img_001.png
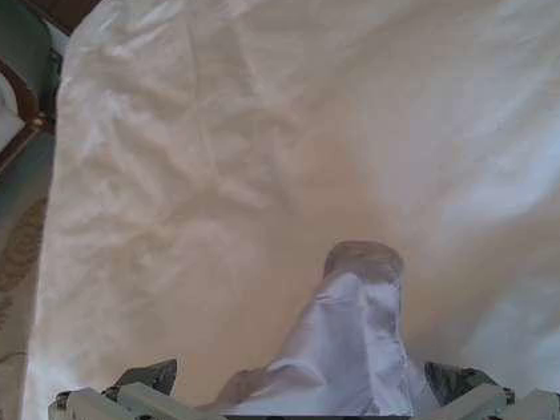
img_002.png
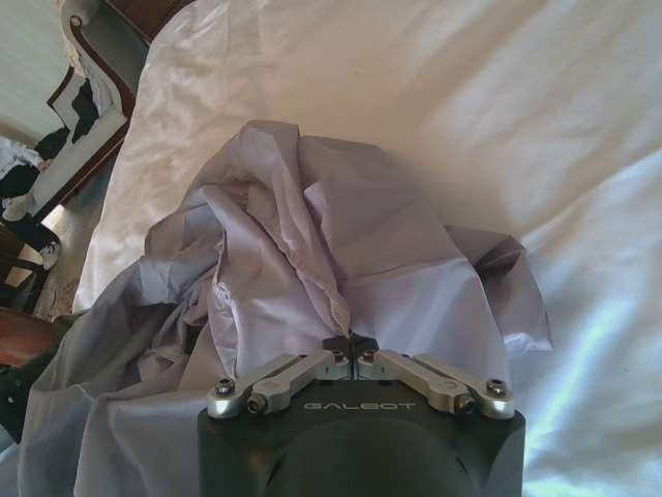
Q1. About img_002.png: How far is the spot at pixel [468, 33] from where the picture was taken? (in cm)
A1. 39.0 centimetres

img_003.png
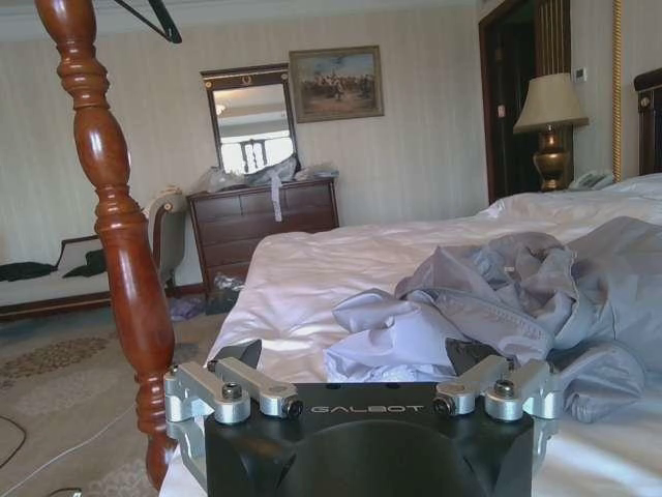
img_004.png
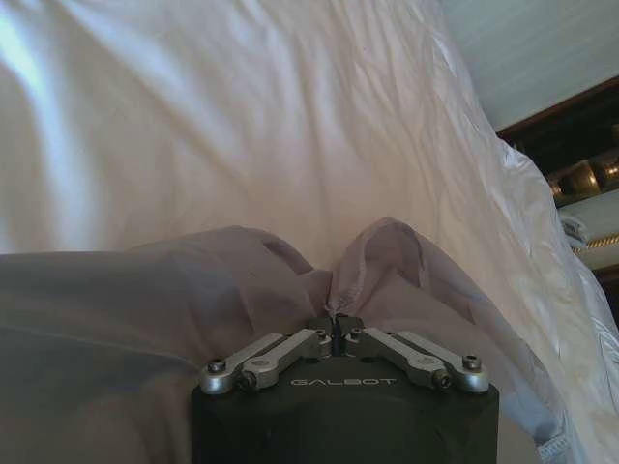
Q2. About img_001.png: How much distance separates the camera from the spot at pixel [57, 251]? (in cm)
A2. 83.7 centimetres

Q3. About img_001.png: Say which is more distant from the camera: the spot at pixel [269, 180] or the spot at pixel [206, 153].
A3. the spot at pixel [206, 153]

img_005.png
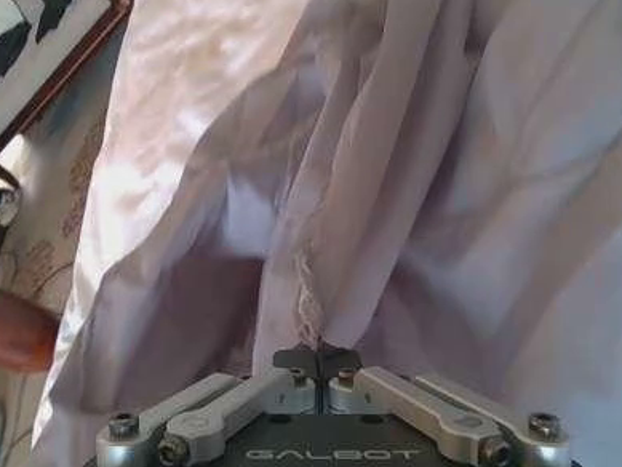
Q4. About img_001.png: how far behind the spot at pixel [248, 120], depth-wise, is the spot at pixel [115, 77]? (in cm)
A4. 41.1 centimetres

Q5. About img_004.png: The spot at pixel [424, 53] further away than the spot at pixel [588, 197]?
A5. no

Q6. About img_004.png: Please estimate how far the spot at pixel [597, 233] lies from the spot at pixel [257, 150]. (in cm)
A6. 250.1 centimetres

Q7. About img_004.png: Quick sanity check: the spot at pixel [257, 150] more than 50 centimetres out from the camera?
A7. no

